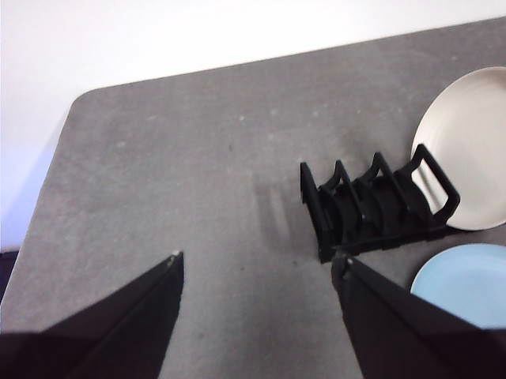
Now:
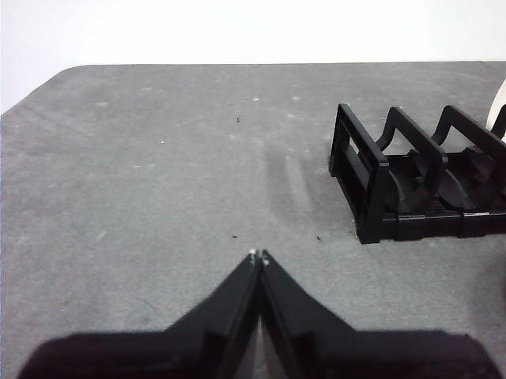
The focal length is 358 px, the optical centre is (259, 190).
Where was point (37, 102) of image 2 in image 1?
[70, 149]
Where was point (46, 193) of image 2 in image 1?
[114, 248]
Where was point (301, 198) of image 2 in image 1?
[282, 228]
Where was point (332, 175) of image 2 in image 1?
[303, 202]
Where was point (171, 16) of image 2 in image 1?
[155, 37]
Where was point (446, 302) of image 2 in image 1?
hidden
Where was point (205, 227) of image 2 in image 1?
[223, 263]
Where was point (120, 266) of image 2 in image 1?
hidden
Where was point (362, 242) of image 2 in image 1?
[321, 262]
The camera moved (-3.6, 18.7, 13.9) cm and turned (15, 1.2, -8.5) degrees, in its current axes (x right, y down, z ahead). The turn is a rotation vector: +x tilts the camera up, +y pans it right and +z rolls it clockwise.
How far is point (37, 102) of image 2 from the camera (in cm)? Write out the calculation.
Same point in image 1: (70, 149)
Lens distortion: small
Corrected for the turn = (70, 149) rotated by (-15, -1.2, 8.5) degrees = (63, 215)
Parallax in y = 215 - 102 = 113 px
Pixels from centre = 215 - 190 = 25 px
Depth = (focal length * move down - pixels from centre * move ahead) / parallax = (358 * 18.7 - 25 * 13.9) / 113 = (6694.6 - 347.5) / 113 = 6347.1 / 113 = 56.2 cm
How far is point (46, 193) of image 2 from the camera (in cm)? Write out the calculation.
Same point in image 1: (114, 248)
Lens distortion: small
Corrected for the turn = (114, 248) rotated by (-15, -1.2, 8.5) degrees = (79, 326)
Parallax in y = 326 - 193 = 133 px
Pixels from centre = 326 - 190 = 136 px
Depth = (focal length * move down - pixels from centre * move ahead) / parallax = (358 * 18.7 - 136 * 13.9) / 133 = (6694.6 - 1890.4) / 133 = 4804.2 / 133 = 36.1 cm
